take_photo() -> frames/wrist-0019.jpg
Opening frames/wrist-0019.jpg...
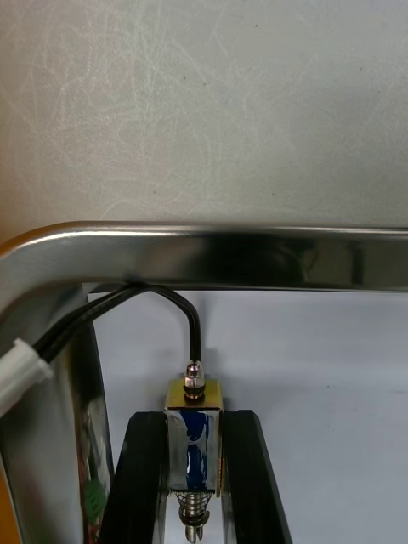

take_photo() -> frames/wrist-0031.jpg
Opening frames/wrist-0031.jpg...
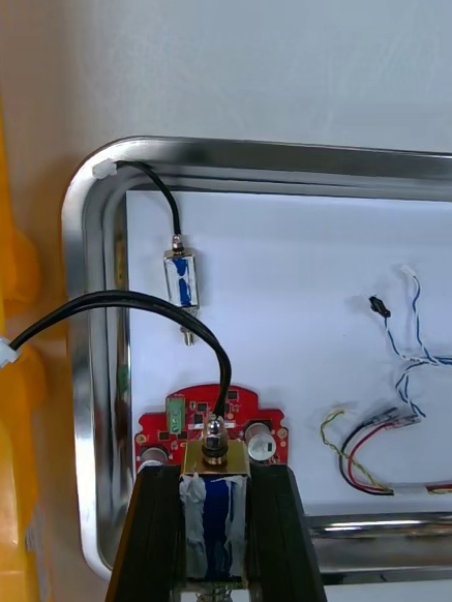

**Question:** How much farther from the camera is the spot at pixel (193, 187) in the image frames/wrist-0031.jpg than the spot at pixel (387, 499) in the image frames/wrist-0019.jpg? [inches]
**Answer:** 3.5

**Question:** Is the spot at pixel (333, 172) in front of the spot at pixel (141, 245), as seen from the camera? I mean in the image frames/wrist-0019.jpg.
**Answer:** No

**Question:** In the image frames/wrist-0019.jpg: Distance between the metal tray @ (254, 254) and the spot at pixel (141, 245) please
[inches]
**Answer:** 0.8

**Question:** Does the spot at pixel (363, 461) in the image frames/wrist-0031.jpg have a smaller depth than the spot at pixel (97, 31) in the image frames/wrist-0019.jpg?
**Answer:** No

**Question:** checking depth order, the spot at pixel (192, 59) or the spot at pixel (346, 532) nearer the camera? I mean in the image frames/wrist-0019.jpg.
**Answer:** spot at pixel (192, 59)

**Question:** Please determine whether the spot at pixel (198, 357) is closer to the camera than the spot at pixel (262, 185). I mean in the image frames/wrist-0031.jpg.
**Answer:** No

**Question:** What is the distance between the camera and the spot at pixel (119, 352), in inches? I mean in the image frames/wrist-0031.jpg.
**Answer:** 8.7

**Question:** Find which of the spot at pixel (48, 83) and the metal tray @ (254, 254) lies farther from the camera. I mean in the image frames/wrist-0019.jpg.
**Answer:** spot at pixel (48, 83)

